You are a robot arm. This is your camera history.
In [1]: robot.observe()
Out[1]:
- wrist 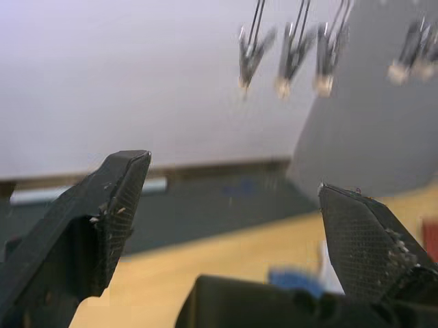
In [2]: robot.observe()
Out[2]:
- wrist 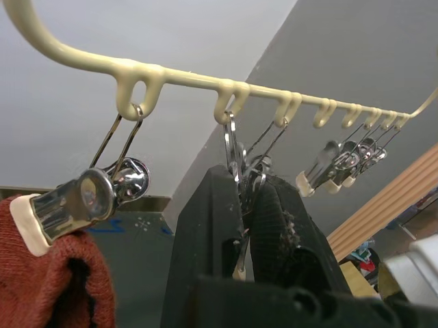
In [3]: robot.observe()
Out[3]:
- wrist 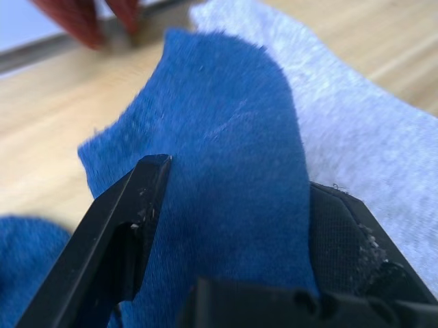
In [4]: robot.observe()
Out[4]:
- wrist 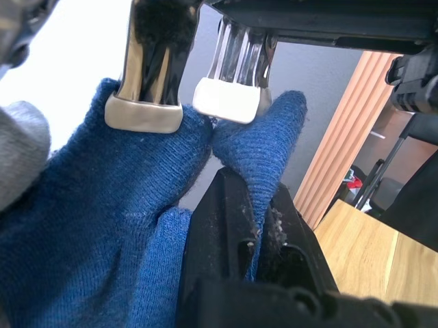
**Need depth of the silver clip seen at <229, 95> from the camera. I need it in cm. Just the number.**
8

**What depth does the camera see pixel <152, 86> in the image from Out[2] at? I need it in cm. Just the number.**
10

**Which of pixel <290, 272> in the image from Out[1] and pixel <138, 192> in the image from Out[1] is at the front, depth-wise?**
pixel <138, 192> in the image from Out[1]

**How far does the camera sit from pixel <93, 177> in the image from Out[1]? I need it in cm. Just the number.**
7

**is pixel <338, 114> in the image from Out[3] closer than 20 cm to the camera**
yes

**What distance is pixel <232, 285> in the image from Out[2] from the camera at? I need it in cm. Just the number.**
5

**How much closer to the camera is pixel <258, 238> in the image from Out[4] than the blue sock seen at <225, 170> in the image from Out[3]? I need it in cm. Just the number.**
3

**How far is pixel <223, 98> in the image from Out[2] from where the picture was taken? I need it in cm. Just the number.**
11

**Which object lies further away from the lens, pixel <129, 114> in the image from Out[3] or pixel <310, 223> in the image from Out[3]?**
pixel <129, 114> in the image from Out[3]

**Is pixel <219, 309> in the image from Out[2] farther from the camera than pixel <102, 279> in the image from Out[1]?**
no

